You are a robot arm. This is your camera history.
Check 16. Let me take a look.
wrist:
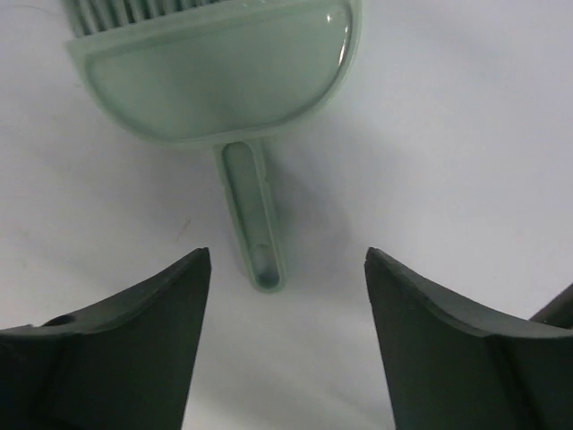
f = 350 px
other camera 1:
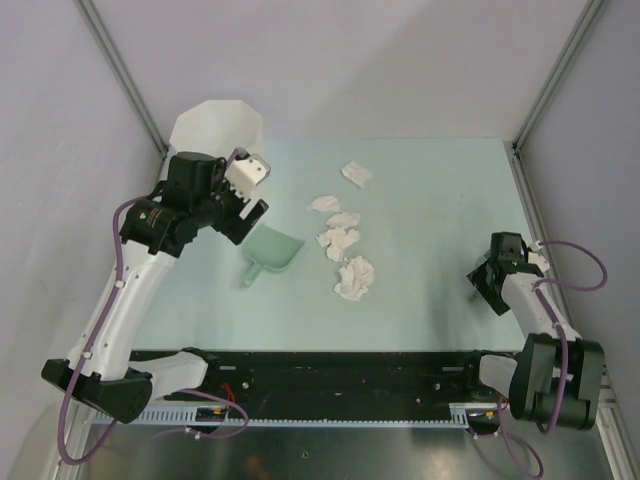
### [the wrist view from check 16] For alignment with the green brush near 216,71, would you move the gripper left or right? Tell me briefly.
Left!

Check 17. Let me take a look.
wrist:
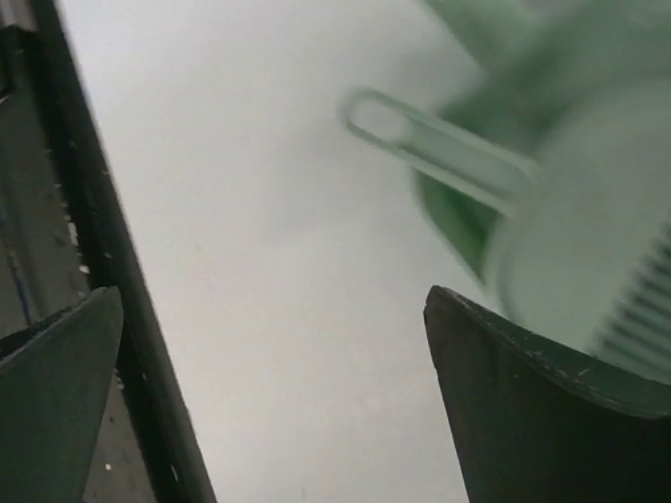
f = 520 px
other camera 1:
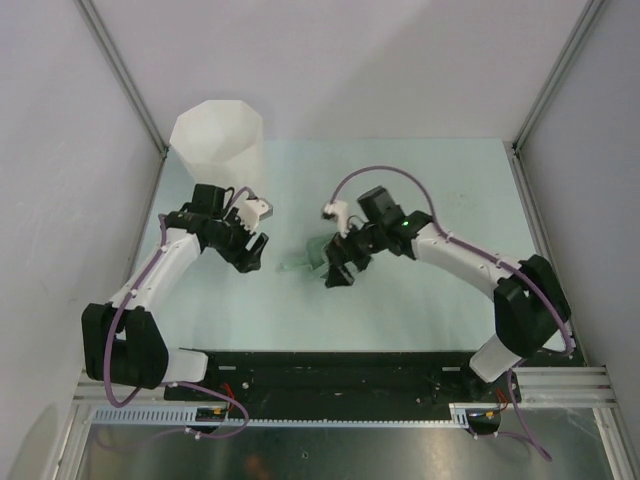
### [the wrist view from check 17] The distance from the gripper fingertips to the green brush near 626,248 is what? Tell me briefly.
Close to 16cm.

